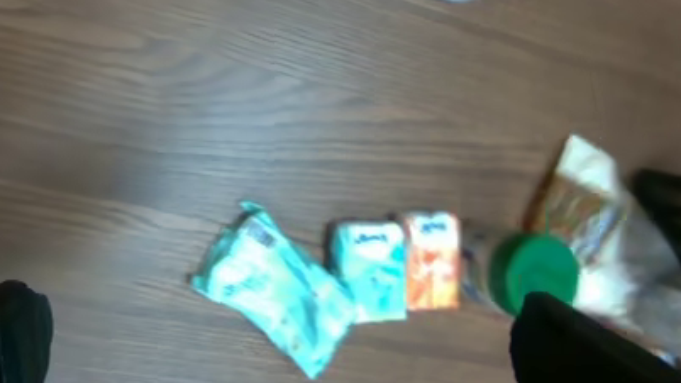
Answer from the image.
Euclidean distance the snack bag at <431, 226> to the teal packet at <258, 277>: 146mm
width (the teal packet at <258, 277>): 64mm
camera-to-teal packet at <258, 277> distance: 406mm
the snack bag at <431, 226> longest dimension: 78mm
object length the teal packet at <258, 277>: 117mm
